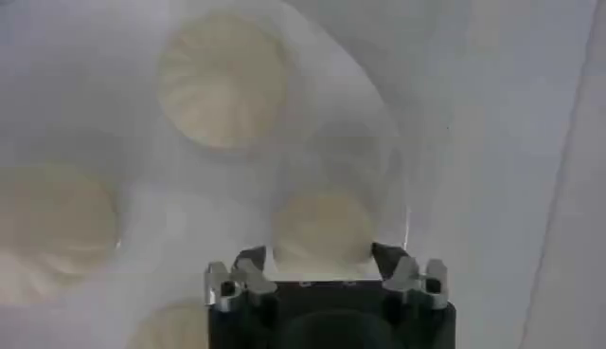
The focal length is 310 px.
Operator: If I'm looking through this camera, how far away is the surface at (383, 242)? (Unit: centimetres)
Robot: 24.6 cm.
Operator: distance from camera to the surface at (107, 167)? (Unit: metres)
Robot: 0.196 m.
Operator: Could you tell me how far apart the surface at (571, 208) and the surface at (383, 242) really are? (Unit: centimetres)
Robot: 21.2 cm.
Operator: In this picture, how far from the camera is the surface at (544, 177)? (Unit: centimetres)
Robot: 30.4 cm.
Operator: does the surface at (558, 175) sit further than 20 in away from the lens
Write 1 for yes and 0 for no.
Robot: 0
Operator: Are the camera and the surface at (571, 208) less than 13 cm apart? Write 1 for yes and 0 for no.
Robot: 0
